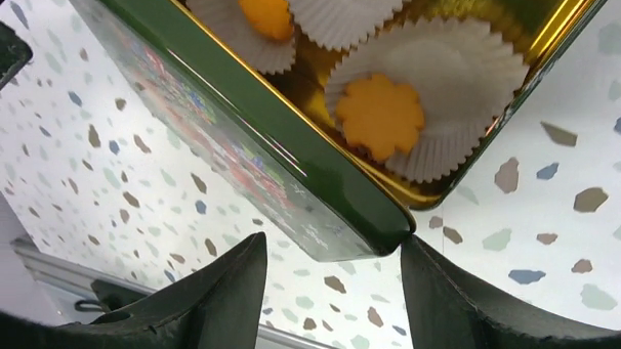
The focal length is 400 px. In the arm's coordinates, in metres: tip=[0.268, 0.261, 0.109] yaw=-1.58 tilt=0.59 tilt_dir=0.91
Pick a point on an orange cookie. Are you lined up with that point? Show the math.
Orange cookie: pixel (379, 113)
Spot straight below the gripper: (388, 179)
Gap right in the image ≈ -0.011 m
Gap up in the image ≈ 0.028 m
Image right, in the arm's axes = (cos(yaw), sin(yaw)) = (cos(-1.58), sin(-1.58)) = (-0.009, -1.000)
Image up, in the arm's axes = (-sin(yaw), cos(yaw)) = (1.000, -0.009)
Move = gap right · image right + gap up · image up = -0.011 · (-0.009, -1.000) + 0.028 · (1.000, -0.009) = (0.028, 0.011) m
Goal = tip + move = (0.268, 0.261) + (0.028, 0.011) = (0.296, 0.272) m
Length of the move = √(0.028² + 0.011²) = 0.030 m
Lined up (within 0.02 m)? 0.030 ≥ 0.02, so no
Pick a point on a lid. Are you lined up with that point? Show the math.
Lid: pixel (221, 107)
Spot straight below the gripper: (388, 179)
Gap right in the image ≈ -0.030 m
Gap up in the image ≈ 0.052 m
Image right, in the arm's axes = (cos(yaw), sin(yaw)) = (cos(-1.58), sin(-1.58)) = (-0.009, -1.000)
Image up, in the arm's axes = (-sin(yaw), cos(yaw)) = (1.000, -0.009)
Move = gap right · image right + gap up · image up = -0.030 · (-0.009, -1.000) + 0.052 · (1.000, -0.009) = (0.052, 0.030) m
Goal = tip + move = (0.268, 0.261) + (0.052, 0.030) = (0.320, 0.291) m
Length of the move = √(0.052² + 0.030²) = 0.060 m
Lined up (within 0.02 m)? 0.060 ≥ 0.02, so no
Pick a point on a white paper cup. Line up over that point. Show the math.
White paper cup: pixel (465, 74)
Spot straight below the gripper: (388, 179)
Gap right in the image ≈ 0.025 m
Gap up in the image ≈ 0.048 m
Image right, in the arm's axes = (cos(yaw), sin(yaw)) = (cos(-1.58), sin(-1.58)) = (-0.009, -1.000)
Image up, in the arm's axes = (-sin(yaw), cos(yaw)) = (1.000, -0.009)
Move = gap right · image right + gap up · image up = 0.025 · (-0.009, -1.000) + 0.048 · (1.000, -0.009) = (0.048, -0.025) m
Goal = tip + move = (0.268, 0.261) + (0.048, -0.025) = (0.316, 0.236) m
Length of the move = √(0.048² + (-0.025)²) = 0.054 m
Lined up before the move (within 0.02 m)? 0.054 ≥ 0.02, so no
